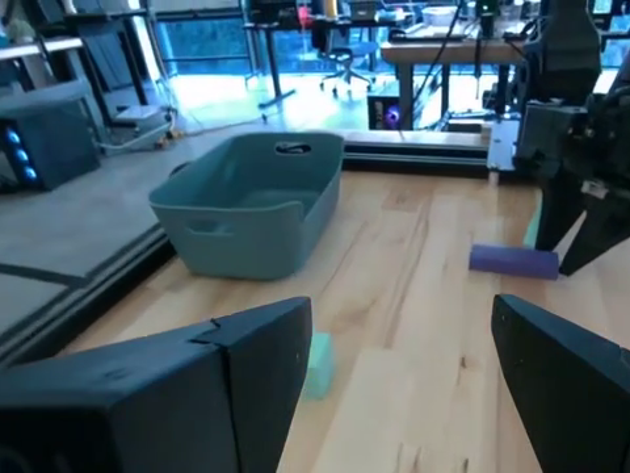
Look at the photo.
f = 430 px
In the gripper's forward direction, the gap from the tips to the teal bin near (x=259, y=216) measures 227 millimeters.
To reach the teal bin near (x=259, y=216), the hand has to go left.
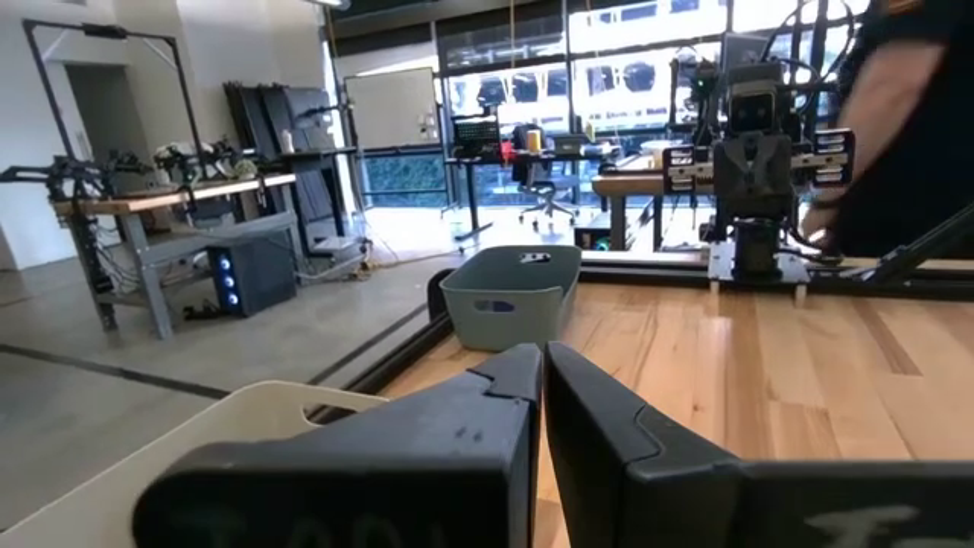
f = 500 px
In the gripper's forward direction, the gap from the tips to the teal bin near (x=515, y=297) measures 387 millimeters.
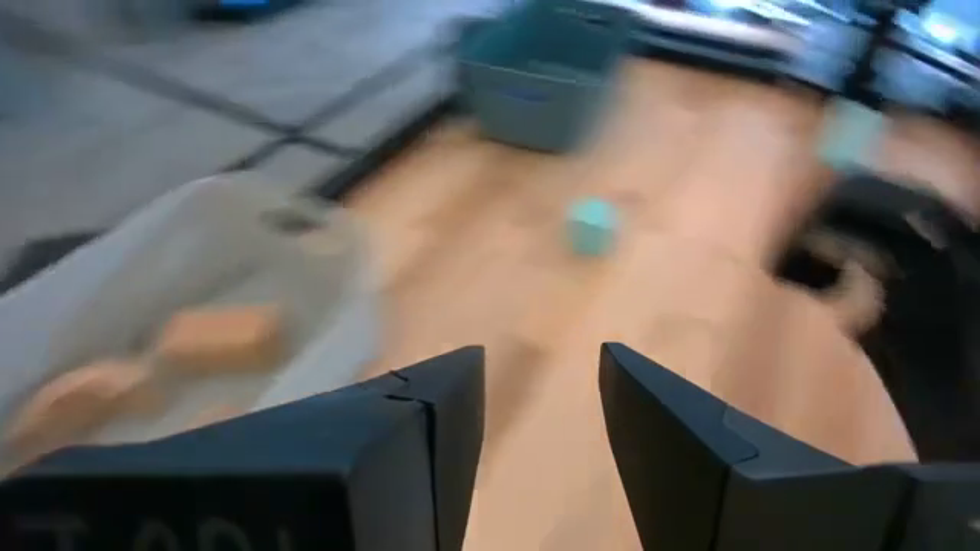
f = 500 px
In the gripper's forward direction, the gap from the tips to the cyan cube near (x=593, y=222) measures 256 millimeters.
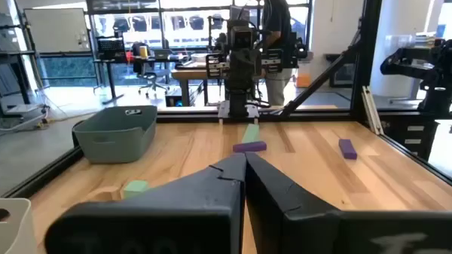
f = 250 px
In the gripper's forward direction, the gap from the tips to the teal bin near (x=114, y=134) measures 352 millimeters.
